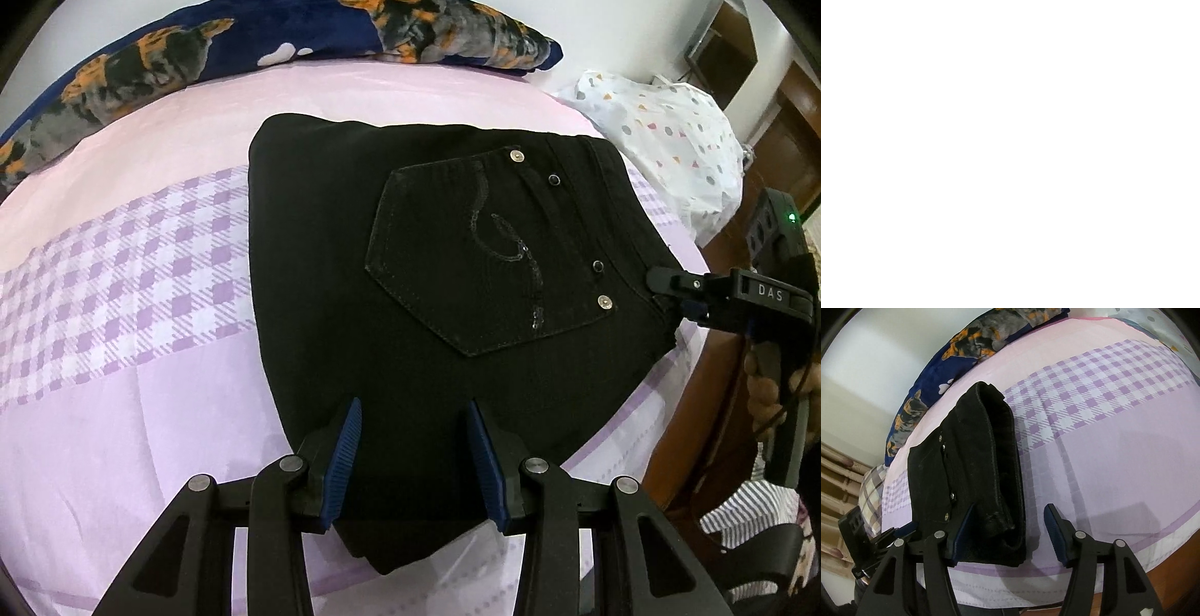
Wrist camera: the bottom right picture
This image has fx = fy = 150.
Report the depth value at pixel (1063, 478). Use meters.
In camera coordinates, pixel (1063, 478) has a depth of 0.125 meters.
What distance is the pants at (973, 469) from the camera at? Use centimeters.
The distance from the camera to the pants at (973, 469) is 12.6 centimeters.
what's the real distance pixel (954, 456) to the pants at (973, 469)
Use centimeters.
As the crow flies, pixel (954, 456) to the pants at (973, 469) is 4.2 centimeters.
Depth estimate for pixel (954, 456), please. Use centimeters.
Pixel (954, 456) appears at a camera distance of 15.3 centimeters.
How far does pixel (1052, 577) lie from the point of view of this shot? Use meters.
Along the camera's viewing axis, pixel (1052, 577) is 0.095 meters out.
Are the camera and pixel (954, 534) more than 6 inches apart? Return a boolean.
False
